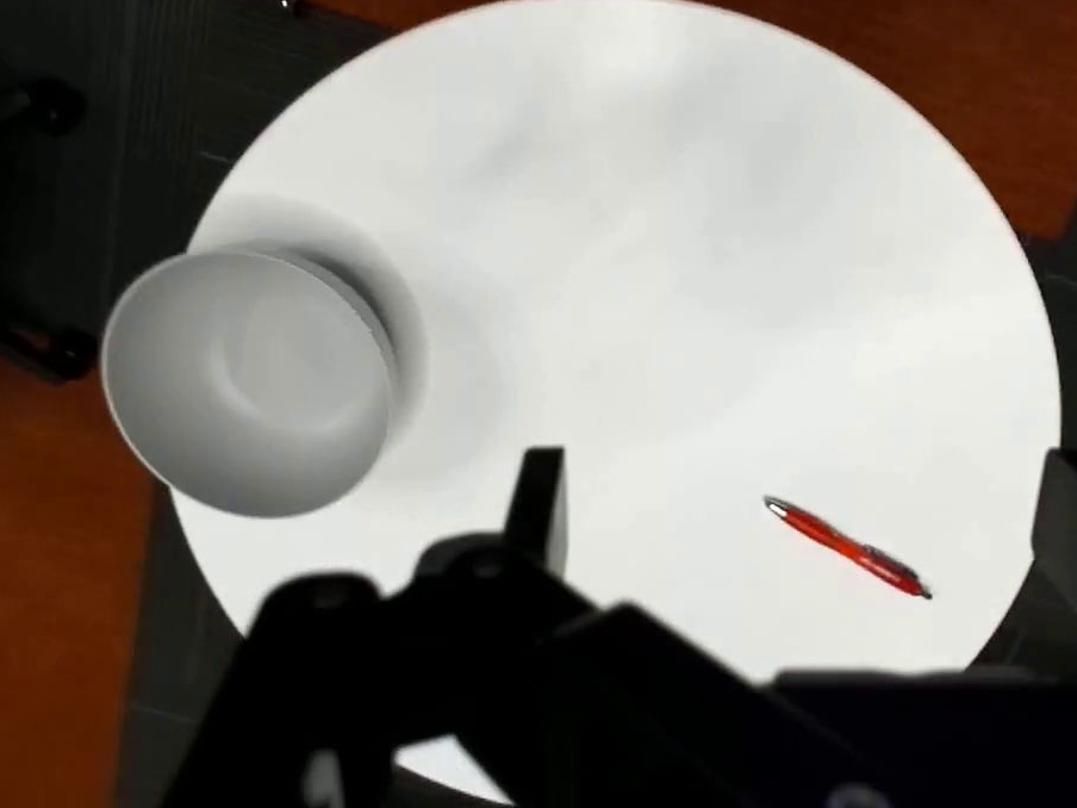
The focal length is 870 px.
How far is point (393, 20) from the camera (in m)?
1.158
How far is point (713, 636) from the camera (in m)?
0.638
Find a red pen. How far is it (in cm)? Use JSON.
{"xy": [869, 555], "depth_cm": 60.6}
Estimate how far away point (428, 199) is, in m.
0.538
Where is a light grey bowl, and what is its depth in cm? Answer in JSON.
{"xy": [249, 356], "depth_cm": 57.8}
